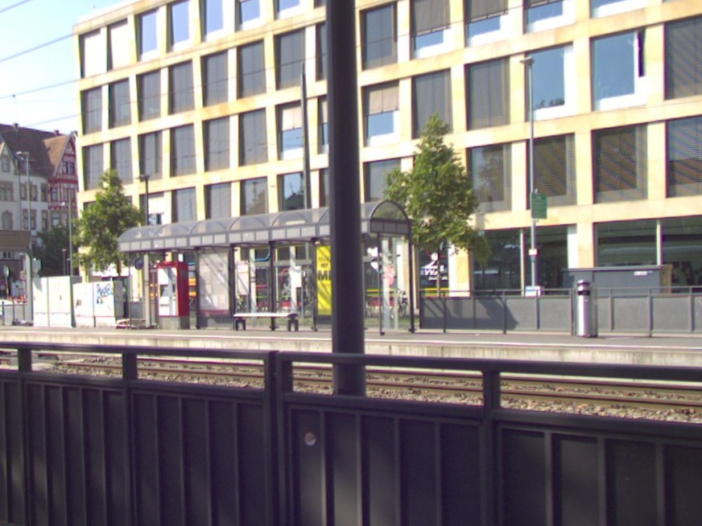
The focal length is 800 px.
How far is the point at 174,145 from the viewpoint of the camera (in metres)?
48.3

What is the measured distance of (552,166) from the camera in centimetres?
3639

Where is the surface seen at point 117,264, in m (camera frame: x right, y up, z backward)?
(-12.46, -0.02, -41.72)

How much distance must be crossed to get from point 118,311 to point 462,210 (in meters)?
13.6

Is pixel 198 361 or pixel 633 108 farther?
pixel 633 108

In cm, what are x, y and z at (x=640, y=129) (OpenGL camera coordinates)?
(1126, 512, -3460)

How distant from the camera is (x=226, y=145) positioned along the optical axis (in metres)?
46.2

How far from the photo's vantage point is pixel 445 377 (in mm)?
13123

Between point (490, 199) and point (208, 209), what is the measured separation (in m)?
17.1

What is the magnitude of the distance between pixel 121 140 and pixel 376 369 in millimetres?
40049

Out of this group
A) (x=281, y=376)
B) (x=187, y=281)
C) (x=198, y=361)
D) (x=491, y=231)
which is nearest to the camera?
(x=281, y=376)

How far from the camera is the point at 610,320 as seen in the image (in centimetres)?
1699

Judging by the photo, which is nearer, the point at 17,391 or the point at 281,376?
the point at 17,391

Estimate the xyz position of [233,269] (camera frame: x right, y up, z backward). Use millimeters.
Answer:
(-3285, -156, -22166)

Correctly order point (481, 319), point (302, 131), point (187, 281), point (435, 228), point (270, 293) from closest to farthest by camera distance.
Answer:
point (481, 319) < point (270, 293) < point (187, 281) < point (435, 228) < point (302, 131)

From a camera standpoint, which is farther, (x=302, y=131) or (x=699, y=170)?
(x=302, y=131)

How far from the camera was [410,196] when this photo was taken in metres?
32.3

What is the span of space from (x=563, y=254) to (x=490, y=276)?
1430 centimetres

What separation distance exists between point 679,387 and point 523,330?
6.45 meters

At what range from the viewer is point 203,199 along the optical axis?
153ft

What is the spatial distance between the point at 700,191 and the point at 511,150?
7.54 metres

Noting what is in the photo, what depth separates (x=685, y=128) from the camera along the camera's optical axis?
3376cm

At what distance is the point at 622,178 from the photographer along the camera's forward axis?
34.9 meters
